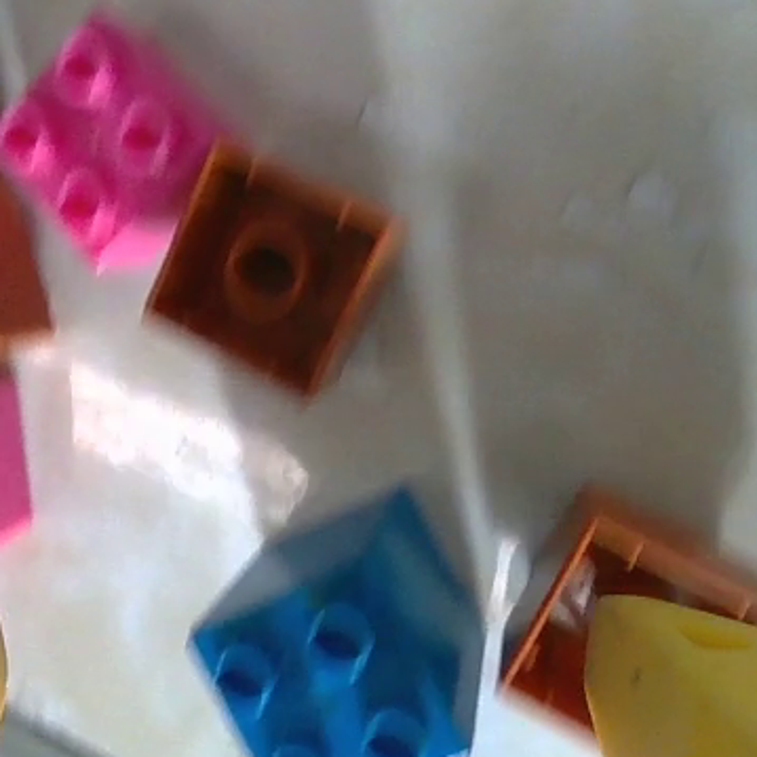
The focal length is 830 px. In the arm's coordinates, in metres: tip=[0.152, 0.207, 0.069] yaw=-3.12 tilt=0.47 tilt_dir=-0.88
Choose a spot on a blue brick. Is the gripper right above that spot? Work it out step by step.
Blue brick: at (344, 656)
Going straight down, the gripper lands at: (353, 555)
Gap right in the picture ≈ 0.001 m
Gap up in the picture ≈ -0.012 m
Picture right, in the arm's axes = (cos(yaw), sin(yaw)) = (cos(-3.12), sin(-3.12)) = (-1.000, -0.022)
Picture up, in the arm's axes = (-sin(yaw), cos(yaw)) = (0.022, -1.000)
Move = gap right × picture right + gap up × picture up = 0.001 × (-1.000, -0.022) + (-0.012) × (0.022, -1.000) = (-0.001, 0.012) m
New position = tip + move = (0.152, 0.207) + (-0.001, 0.012) = (0.151, 0.219) m
Length of the move = √((-0.001)² + 0.012²) = 0.012 m
Lined up (within 0.02 m)? 0.012 < 0.02, so yes
